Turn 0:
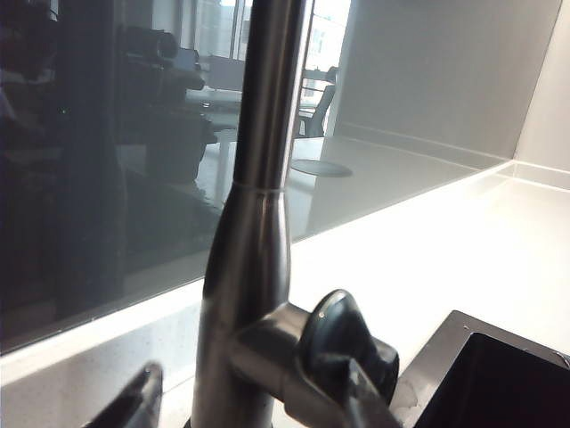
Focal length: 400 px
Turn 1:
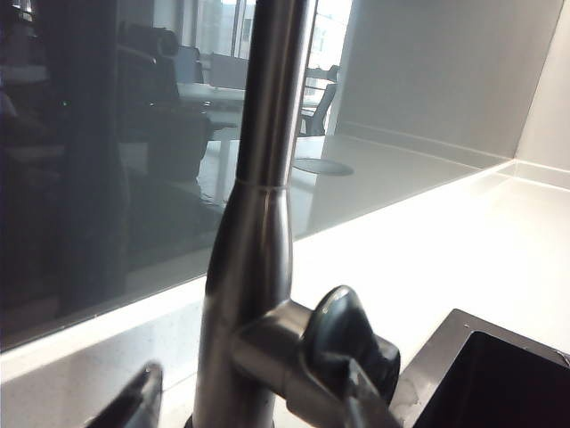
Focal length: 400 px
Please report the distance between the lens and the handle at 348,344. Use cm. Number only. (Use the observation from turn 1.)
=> 13.5
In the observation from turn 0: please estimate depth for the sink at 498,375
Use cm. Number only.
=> 34.7
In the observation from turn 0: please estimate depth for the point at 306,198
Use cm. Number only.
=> 36.5
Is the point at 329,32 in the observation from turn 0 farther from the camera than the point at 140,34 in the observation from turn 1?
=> yes
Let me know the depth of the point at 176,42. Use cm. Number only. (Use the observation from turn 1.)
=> 21.1
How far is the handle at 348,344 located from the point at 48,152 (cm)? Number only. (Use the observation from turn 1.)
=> 15.0
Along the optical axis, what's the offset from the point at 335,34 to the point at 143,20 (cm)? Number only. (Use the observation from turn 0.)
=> -13.5
